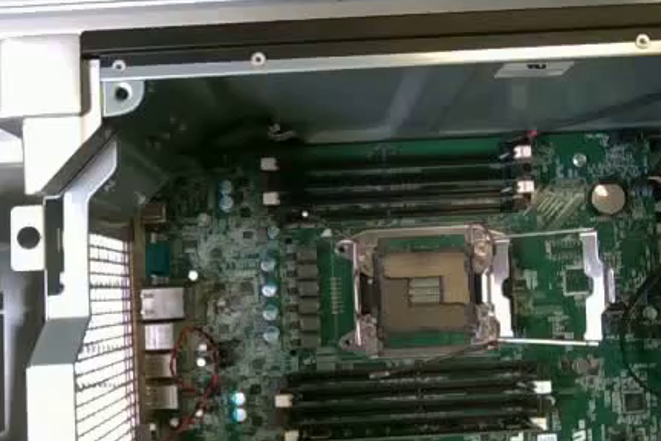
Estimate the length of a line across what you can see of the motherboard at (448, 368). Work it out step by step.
Actual size ≈ 27.8 cm
Edge pixels: (148, 377), (624, 364)
Size in the image = √((624 - 148)² + (377 - 364)²) = 476 px
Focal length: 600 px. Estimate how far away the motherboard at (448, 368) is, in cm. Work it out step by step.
Depth = focal length × actual size / size in the image = 600 × 27.8 / 476 = 35.0 cm
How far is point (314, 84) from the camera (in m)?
0.24
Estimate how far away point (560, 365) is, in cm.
35.5
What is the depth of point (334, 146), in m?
0.36
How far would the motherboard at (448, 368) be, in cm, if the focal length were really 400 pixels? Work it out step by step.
Depth = focal length × actual size / size in the image = 400 × 27.8 / 476 = 23.4 cm
